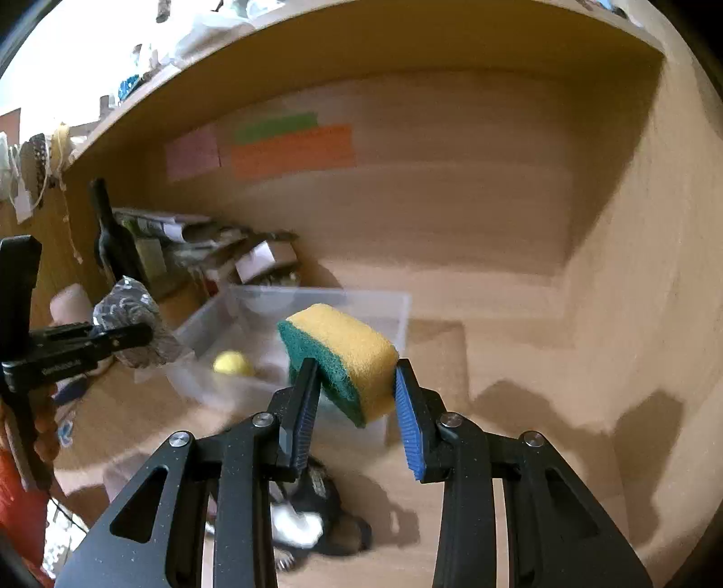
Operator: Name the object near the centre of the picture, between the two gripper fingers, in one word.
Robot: Sponge
Operator: Depth reading at point <282, 182> (cm)? Round it.
Robot: 40 centimeters
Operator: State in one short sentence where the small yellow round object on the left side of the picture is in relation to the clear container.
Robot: The yellow round object is in the clear plastic container.
Operator: How far is the bin at pixel <389, 308> from the yellow ball at pixel <233, 363> (cm)? Round it.
Robot: 19 centimeters
Operator: Compute the depth of the bin at pixel <389, 308> in camera coordinates. [cm] Round it.
Robot: 32 centimeters
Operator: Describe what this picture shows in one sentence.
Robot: A black gripper holds a yellow and green sponge over a cluttered wooden surface with a clear plastic bin, a dark bottle and other items, while another gripper device is held at the left.
Operator: which is deeper the yellow ball at pixel <233, 363> or point <328, 250>
Robot: point <328, 250>
